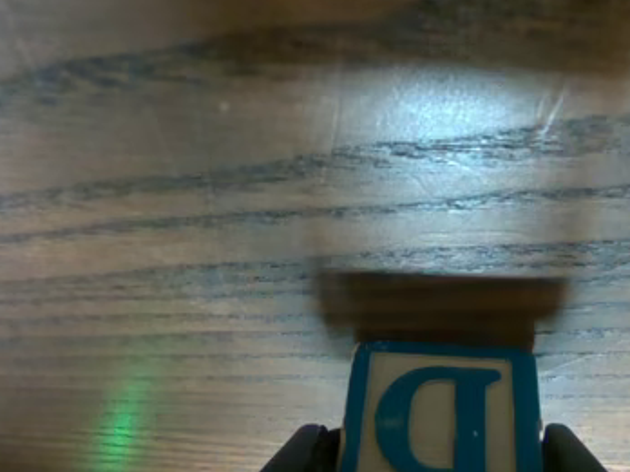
Out of the surface at (x=187, y=207) and the surface at (x=28, y=320), closest to the camera is the surface at (x=187, y=207).
Out of the surface at (x=364, y=284) and the surface at (x=328, y=380), closest to the camera is the surface at (x=364, y=284).
